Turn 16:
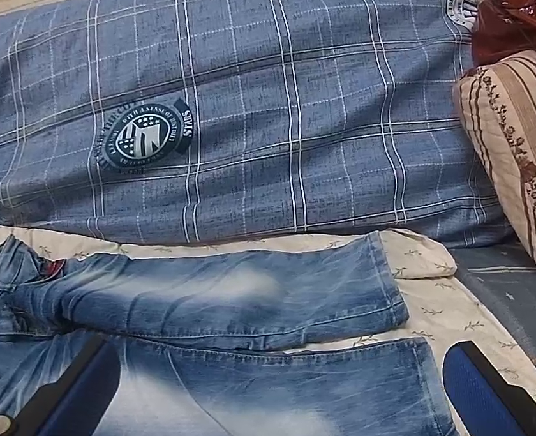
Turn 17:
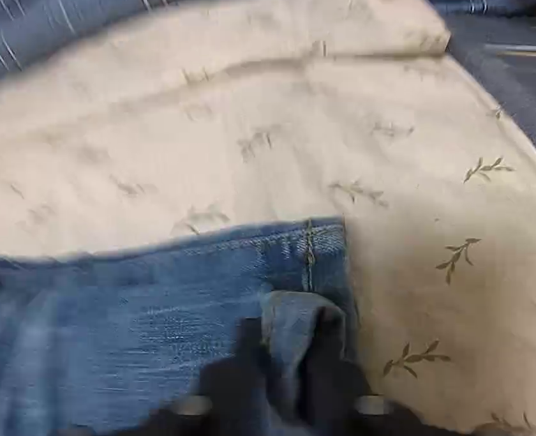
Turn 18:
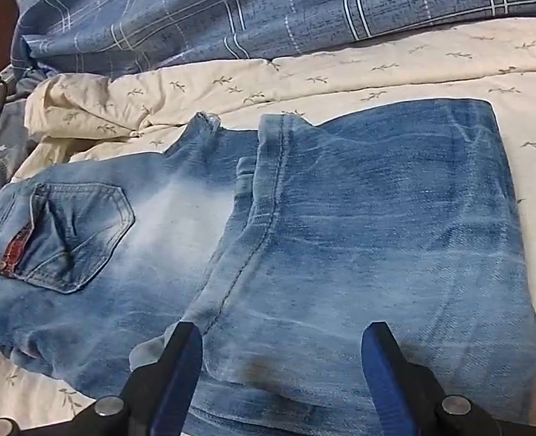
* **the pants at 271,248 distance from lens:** 8 inches.
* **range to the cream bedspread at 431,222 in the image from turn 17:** 6 inches.
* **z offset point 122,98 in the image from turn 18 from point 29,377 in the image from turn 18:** 12 inches.
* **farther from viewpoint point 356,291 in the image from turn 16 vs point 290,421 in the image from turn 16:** Point 356,291 in the image from turn 16.
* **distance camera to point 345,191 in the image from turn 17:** 7 inches.
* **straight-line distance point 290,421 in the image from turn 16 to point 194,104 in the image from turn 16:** 19 inches.
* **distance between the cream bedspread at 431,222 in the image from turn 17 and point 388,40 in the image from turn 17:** 5 inches.
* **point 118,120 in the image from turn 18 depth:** 19 inches.
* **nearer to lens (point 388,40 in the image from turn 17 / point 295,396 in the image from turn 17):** Point 295,396 in the image from turn 17.
